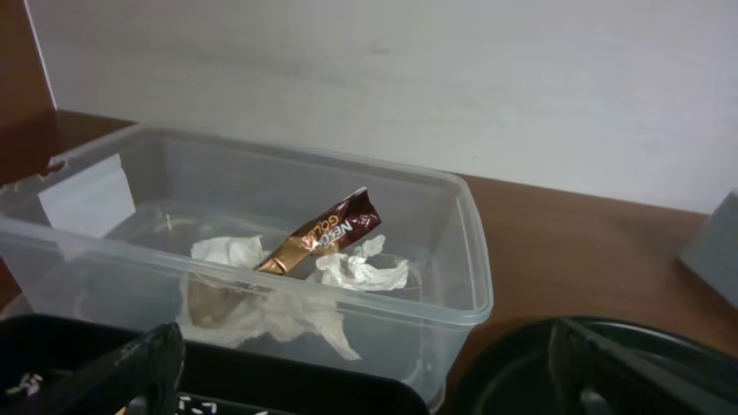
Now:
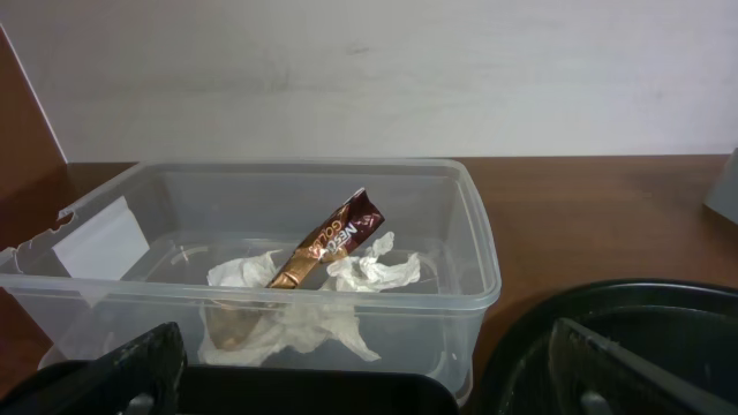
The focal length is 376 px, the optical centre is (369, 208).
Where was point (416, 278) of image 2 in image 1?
[402, 284]
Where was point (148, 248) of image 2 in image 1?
[134, 211]
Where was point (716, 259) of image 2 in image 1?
[685, 312]
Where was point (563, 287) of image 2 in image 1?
[540, 316]
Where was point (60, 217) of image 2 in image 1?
[51, 164]
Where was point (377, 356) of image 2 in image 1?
[357, 356]
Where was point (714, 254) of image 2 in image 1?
[683, 306]
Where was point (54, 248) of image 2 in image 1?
[40, 195]
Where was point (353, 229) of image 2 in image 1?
[348, 227]
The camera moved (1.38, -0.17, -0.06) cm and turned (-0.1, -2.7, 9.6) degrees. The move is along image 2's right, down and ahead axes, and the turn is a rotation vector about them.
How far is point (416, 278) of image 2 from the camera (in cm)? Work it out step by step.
Same point in image 1: (402, 284)
Lens distortion: small
With the camera's turn undone = (402, 284) rotated by (0.1, 2.7, -9.6) degrees = (432, 276)
Parallax in x = 432 - 416 = 16 px
Pixels from centre = 432 - 369 = 63 px
Depth = (focal length * move right - pixels from centre * move ahead) / parallax = (376 * 1.38 - 63 * (-0.06)) / 16 = (518.88 - (-3.78)) / 16 = 522.66 / 16 = 32.7 cm
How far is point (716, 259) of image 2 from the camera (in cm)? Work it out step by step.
Same point in image 1: (685, 312)
Lens distortion: small
With the camera's turn undone = (685, 312) rotated by (0.1, 2.7, -9.6) degrees = (730, 258)
Parallax in x = 730 - 716 = 14 px
Pixels from centre = 730 - 369 = 361 px
Depth = (focal length * move right - pixels from centre * move ahead) / parallax = (376 * 1.38 - 361 * (-0.06)) / 14 = (518.88 - (-21.66)) / 14 = 540.54 / 14 = 38.6 cm
